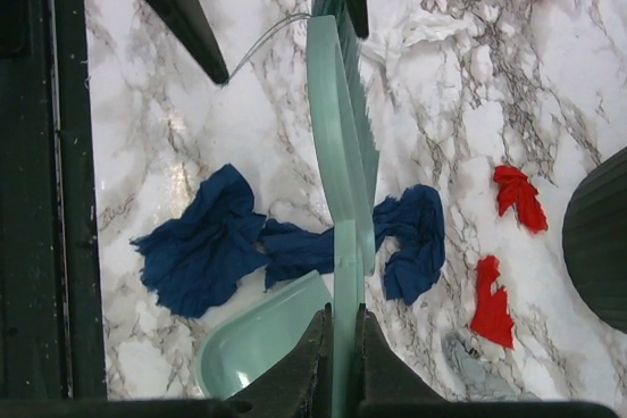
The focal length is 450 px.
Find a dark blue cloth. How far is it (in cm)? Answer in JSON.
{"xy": [198, 255], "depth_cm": 37.4}
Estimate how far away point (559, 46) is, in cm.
44.8
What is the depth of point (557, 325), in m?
0.412
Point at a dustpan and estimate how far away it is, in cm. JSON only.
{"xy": [243, 348], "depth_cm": 37.7}
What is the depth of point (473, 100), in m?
0.430
